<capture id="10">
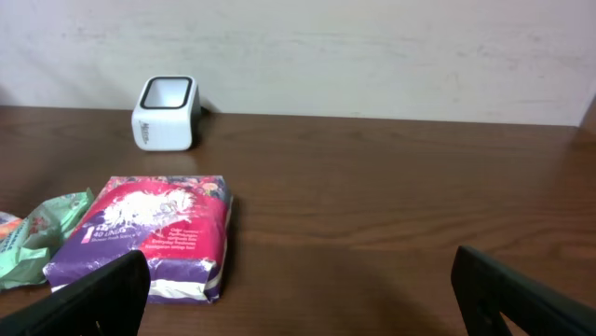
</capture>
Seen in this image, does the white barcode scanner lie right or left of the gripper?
Left
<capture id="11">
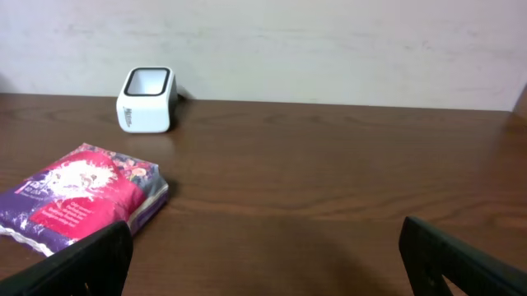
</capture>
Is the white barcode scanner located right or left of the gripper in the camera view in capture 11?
Left
